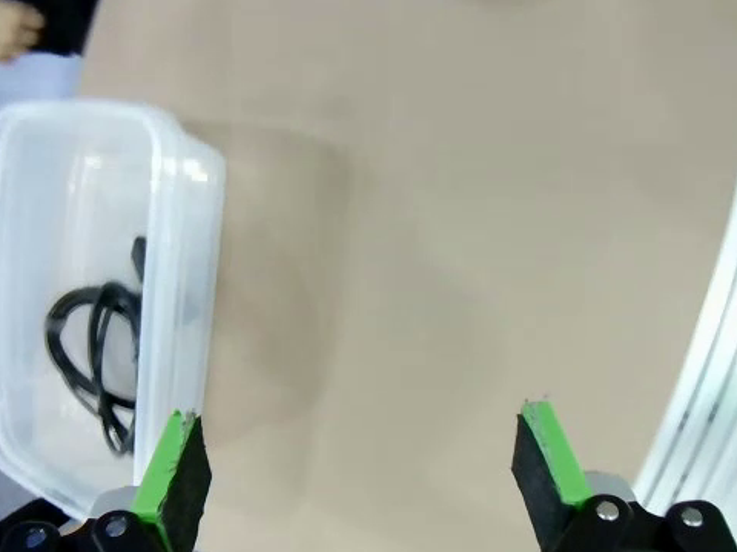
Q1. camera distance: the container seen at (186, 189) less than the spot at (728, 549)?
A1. No.

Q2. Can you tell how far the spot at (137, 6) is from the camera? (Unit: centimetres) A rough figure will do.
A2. 46

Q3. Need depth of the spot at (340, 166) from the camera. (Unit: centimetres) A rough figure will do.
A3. 42

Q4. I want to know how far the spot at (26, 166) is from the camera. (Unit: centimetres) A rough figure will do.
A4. 42

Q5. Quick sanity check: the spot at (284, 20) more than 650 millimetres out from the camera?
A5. No.

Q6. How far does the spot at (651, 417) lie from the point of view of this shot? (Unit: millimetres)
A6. 375

